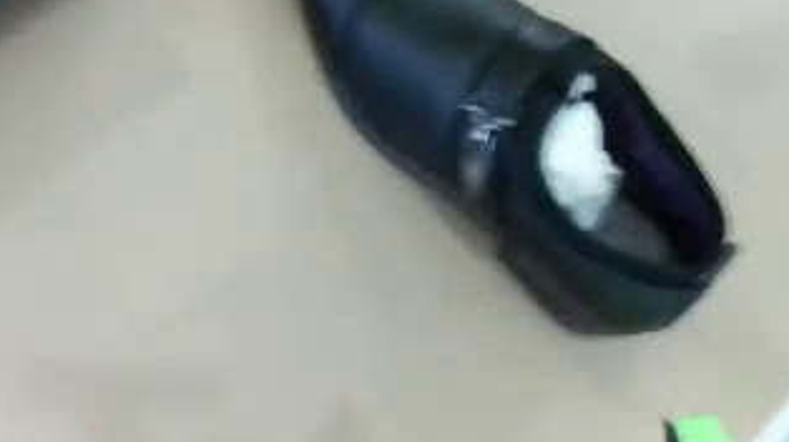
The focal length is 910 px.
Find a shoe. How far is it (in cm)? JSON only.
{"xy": [498, 144], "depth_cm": 37.6}
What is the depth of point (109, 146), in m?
0.407
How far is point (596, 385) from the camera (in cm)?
44.5
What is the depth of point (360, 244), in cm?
42.8
